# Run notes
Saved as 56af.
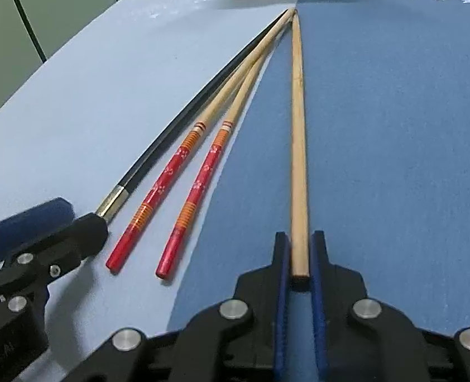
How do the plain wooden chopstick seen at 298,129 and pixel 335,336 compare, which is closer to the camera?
That's pixel 335,336.
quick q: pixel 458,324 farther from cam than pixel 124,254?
no
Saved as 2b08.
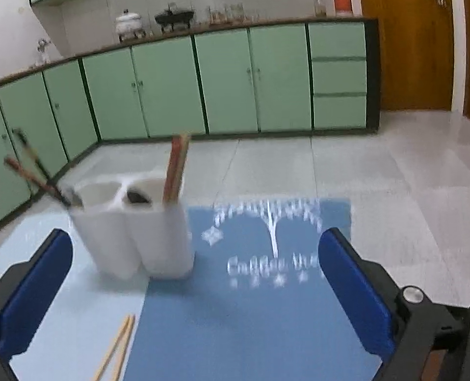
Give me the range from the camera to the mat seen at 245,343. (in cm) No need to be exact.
It's roughly 29 centimeters from the lens.
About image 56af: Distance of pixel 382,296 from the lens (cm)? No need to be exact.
The depth is 10 centimeters.
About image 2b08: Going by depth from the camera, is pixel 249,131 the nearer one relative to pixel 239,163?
no
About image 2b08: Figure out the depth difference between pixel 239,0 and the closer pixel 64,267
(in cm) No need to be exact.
188 centimeters, approximately.
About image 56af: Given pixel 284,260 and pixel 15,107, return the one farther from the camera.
pixel 15,107
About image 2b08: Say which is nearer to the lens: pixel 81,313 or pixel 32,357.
Going with pixel 32,357.
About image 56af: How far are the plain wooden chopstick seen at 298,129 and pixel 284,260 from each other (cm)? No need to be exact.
Close to 8 centimeters.
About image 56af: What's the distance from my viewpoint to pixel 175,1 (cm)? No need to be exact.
I'd say 38 centimeters.
